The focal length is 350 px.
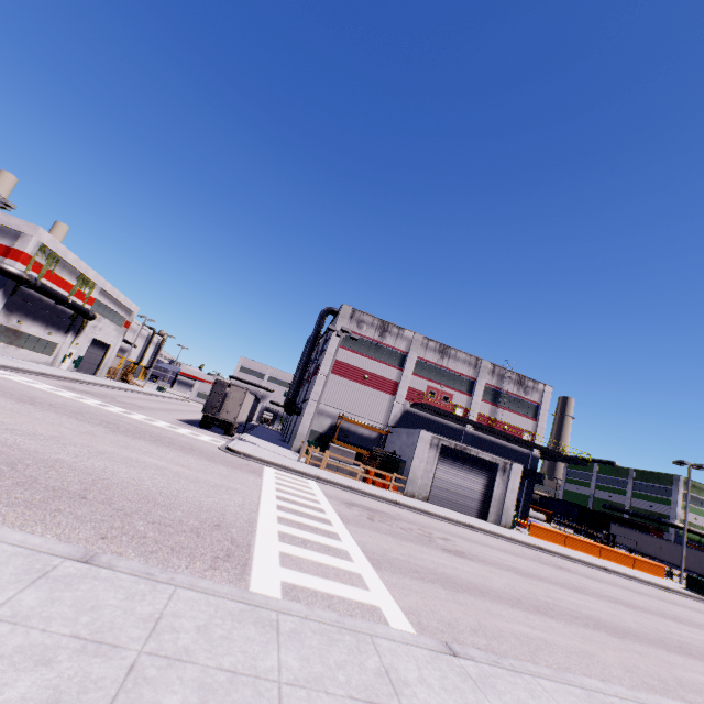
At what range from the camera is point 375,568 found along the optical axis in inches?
331

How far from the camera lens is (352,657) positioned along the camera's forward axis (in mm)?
4121

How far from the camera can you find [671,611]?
16375 mm

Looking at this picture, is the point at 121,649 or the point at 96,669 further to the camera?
the point at 121,649

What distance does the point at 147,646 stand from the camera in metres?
3.24

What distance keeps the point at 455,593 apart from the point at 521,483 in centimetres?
3253

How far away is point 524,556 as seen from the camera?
17984 millimetres

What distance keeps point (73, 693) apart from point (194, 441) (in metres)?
18.0

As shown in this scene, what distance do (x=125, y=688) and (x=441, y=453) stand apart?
26215mm

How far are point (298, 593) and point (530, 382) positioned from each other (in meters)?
38.8

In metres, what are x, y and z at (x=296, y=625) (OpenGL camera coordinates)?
(-0.69, -3.41, -4.39)

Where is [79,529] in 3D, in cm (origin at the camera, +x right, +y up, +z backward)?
(-427, -279, -552)

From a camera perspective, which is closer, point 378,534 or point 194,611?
point 194,611

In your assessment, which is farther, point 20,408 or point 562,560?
point 562,560

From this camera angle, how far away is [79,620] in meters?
3.27

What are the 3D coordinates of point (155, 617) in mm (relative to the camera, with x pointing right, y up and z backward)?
(-2044, -2765, -3664)

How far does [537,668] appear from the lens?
5363 mm

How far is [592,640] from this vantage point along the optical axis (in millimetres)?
8438

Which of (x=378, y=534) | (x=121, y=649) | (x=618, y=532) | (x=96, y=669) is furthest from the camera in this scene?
(x=618, y=532)

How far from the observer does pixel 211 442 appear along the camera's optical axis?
69.4ft

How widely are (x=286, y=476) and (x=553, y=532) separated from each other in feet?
74.4

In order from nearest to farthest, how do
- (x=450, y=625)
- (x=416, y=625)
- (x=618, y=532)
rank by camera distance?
(x=416, y=625) < (x=450, y=625) < (x=618, y=532)

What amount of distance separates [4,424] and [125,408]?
14874 mm
